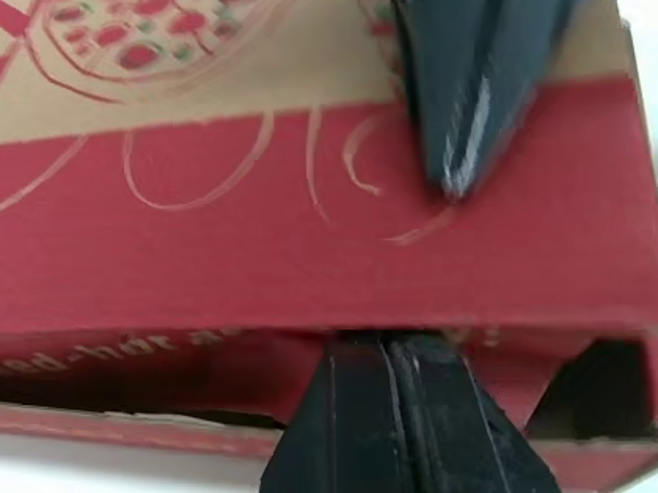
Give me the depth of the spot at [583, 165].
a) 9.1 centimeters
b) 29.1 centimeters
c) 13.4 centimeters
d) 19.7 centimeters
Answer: a
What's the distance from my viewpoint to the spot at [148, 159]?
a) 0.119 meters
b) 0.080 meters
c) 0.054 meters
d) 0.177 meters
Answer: a
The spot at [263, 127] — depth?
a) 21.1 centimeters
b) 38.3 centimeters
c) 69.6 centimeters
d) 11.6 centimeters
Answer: d
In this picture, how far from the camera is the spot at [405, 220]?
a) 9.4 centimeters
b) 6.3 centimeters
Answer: a
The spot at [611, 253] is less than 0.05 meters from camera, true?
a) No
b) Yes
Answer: a
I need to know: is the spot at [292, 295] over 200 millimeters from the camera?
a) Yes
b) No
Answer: b
